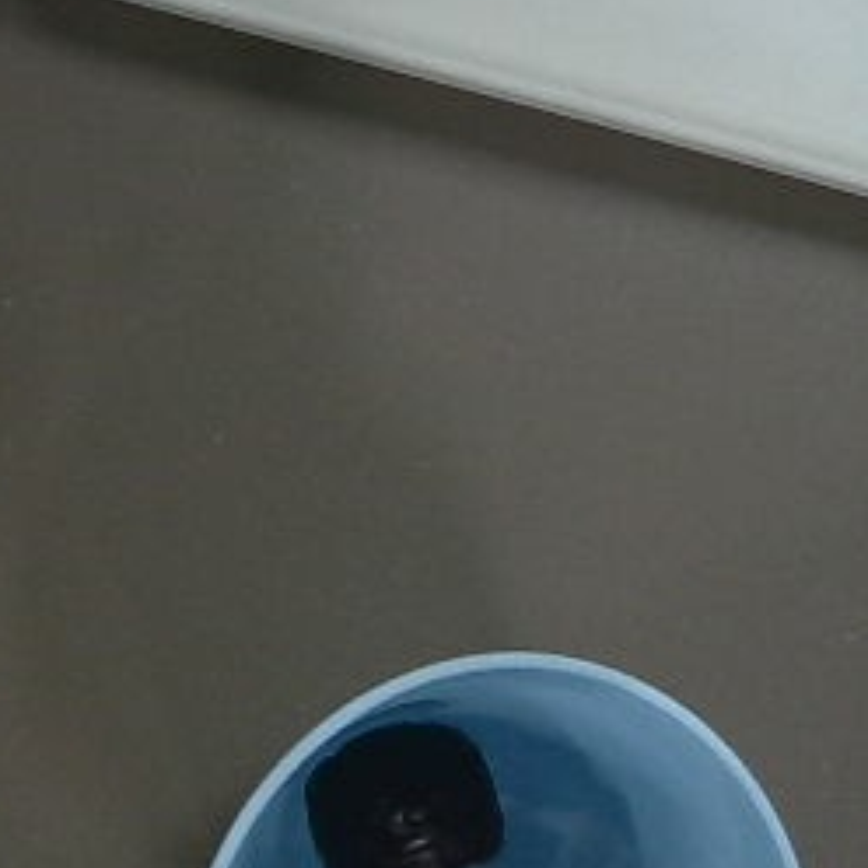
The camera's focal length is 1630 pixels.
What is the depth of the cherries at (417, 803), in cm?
24.1
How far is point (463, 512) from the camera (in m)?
0.28
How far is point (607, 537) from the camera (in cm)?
28.9
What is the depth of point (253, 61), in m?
0.30
